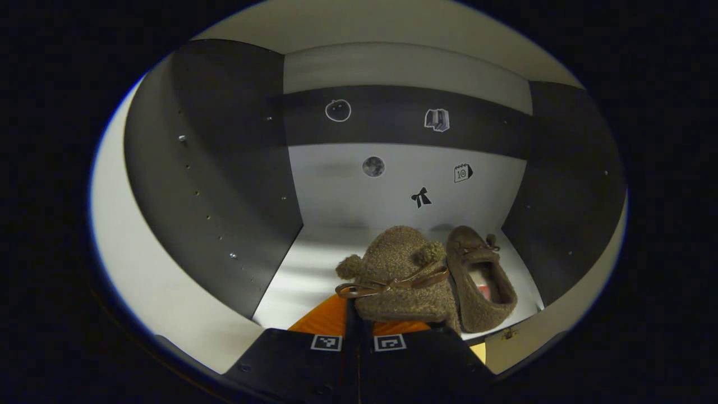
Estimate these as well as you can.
* **distant one of pixel [423, 208], pixel [301, 267]:** pixel [423, 208]
* **line length pixel [456, 122] to pixel [399, 115]:** 103 mm
* **depth reading for pixel [456, 122]:** 244 mm
* **measured depth of pixel [400, 175]:** 316 mm
* **depth of pixel [399, 115]:** 255 mm
* **camera-to-pixel [311, 80] distance:** 229 mm
* **direct distance pixel [423, 208]–pixel [301, 267]:** 269 mm
